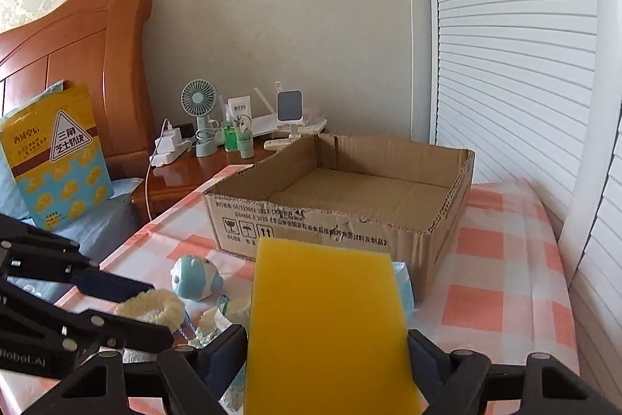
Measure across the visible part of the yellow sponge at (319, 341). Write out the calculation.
Actual span ~ 5.9 cm
Endpoints: (248, 338), (407, 346)
Span in the image = sqrt((407 - 248)**2 + (346 - 338)**2) = 159 px
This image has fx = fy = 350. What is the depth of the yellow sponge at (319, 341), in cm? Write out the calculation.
Depth = focal length * actual span / span in the image = 350 * 5.9 / 159 = 13.0 cm
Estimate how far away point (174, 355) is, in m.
0.09
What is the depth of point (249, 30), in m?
0.89
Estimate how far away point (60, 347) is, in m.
0.11
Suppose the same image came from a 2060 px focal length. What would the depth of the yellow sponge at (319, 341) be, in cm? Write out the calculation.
Depth = focal length * actual span / span in the image = 2060 * 5.9 / 159 = 76.4 cm
